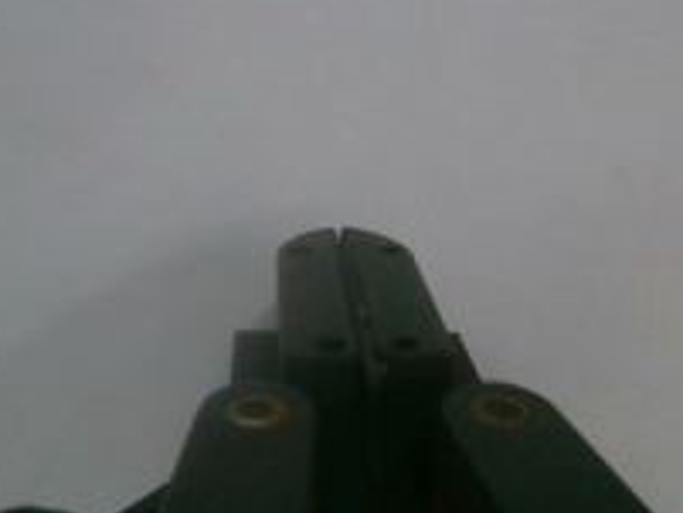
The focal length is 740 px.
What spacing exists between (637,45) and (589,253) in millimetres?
52

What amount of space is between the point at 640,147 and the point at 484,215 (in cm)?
4.0

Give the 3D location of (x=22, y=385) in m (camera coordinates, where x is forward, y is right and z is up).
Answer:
(0.096, -0.043, -0.018)

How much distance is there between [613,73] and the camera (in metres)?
0.154

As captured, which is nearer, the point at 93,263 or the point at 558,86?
the point at 93,263

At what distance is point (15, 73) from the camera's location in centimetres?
11.1

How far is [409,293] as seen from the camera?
0.086m

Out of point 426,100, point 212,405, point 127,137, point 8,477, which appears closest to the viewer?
point 212,405

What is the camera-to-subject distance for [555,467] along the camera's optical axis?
0.211ft

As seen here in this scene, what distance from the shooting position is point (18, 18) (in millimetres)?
115

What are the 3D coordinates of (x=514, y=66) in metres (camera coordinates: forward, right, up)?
(0.146, 0.033, 0.037)

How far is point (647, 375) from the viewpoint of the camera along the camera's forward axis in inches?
5.13

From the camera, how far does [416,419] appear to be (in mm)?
76

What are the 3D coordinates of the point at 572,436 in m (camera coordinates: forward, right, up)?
(0.069, 0.020, -0.016)

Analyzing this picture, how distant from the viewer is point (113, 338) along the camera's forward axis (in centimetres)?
10.2

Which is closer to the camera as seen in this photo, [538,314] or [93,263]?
[93,263]

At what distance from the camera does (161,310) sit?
10.6 cm

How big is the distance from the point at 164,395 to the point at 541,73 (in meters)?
0.096

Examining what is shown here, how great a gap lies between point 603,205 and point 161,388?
0.087 metres

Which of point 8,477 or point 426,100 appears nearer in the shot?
point 8,477

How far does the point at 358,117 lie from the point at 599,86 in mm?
54

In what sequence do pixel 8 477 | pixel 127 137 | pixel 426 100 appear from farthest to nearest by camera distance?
pixel 426 100 → pixel 127 137 → pixel 8 477

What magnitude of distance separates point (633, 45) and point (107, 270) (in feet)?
0.386
